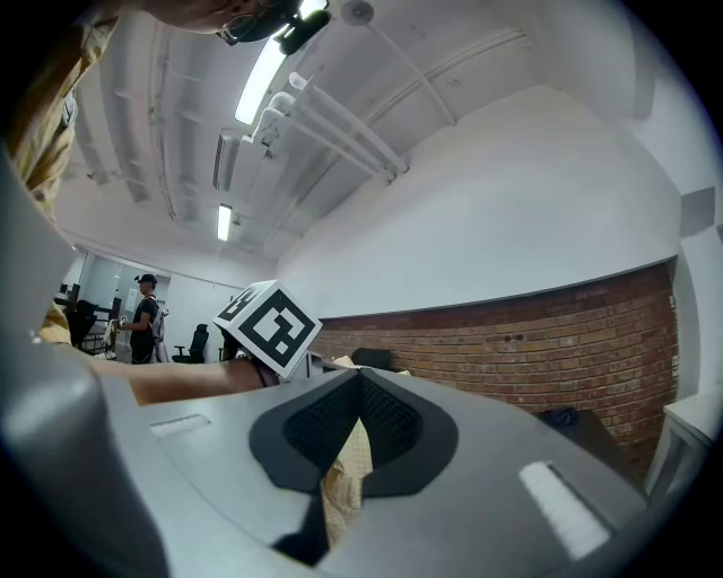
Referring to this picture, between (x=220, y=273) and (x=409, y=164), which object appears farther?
(x=220, y=273)

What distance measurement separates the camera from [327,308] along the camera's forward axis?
6.741ft

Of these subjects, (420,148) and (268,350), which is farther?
(420,148)

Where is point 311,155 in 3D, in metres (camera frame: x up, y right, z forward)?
(1.609, -0.618, 1.746)

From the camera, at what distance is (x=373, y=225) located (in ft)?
5.674

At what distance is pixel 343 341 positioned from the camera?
190.2 centimetres

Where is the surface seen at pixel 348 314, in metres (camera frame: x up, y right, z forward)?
(-0.291, -0.135, 1.730)

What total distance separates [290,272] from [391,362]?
9.164ft

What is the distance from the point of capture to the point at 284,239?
11.407 feet

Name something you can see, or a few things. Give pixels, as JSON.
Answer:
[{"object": "long white ceiling strip lamp", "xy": [261, 78]}]

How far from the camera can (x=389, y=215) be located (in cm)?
158.4

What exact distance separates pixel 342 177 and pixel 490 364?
242.5 centimetres

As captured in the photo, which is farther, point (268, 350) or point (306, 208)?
point (306, 208)

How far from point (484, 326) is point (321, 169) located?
237.4 cm

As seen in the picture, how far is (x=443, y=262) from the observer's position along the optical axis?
1.096 m

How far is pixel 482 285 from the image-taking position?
87.6 cm

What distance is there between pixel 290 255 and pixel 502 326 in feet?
12.501

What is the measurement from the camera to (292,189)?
2270 millimetres
